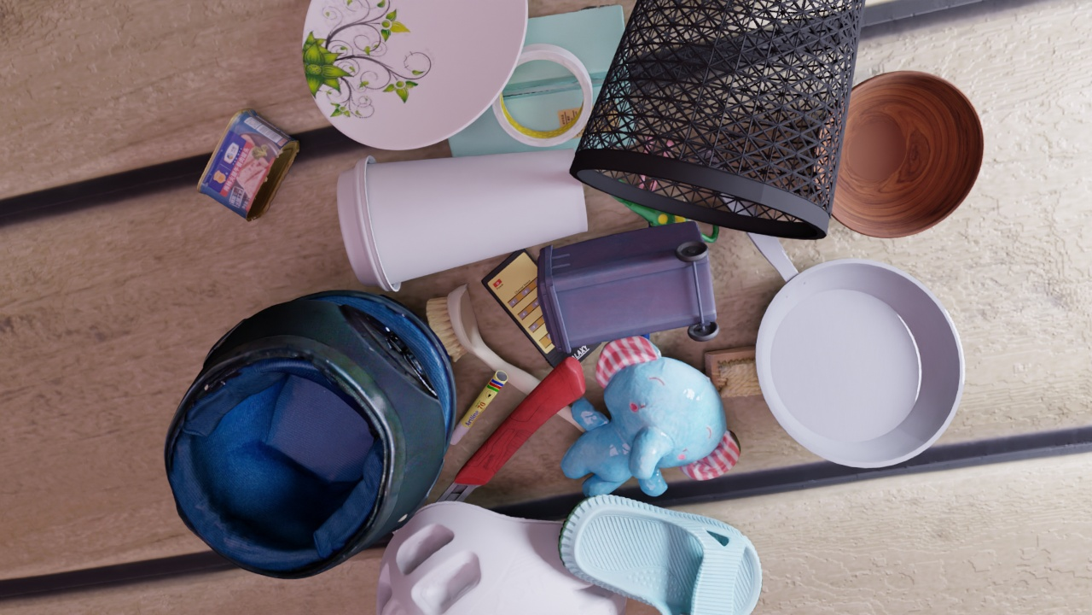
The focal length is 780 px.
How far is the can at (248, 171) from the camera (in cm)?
79.5
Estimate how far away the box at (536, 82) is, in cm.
75.5
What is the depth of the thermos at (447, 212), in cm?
75.7
